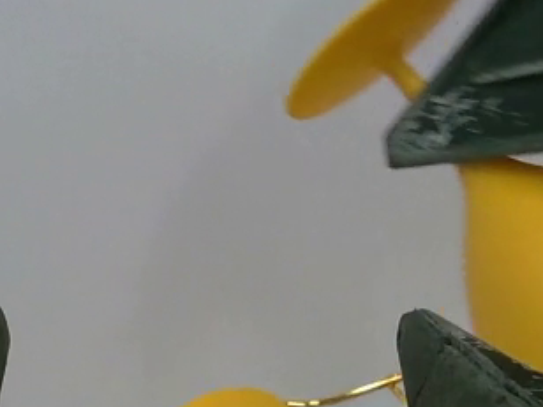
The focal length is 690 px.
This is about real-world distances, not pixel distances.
From the point at (339, 369), how far is the point at (106, 198)? Tell me briefly. Answer: Around 31.6 centimetres, point to point.
What is the direct line distance between the point at (267, 295) and the point at (425, 177)? Tell me briefly. Answer: Roughly 19.6 centimetres in a straight line.
I want to know how far the point at (50, 365) is from the point at (89, 46). Tell me briefly. Answer: About 30.3 centimetres.
Is it more than 200 centimetres from the camera to the point at (267, 295)? Answer yes or no. Answer: No.
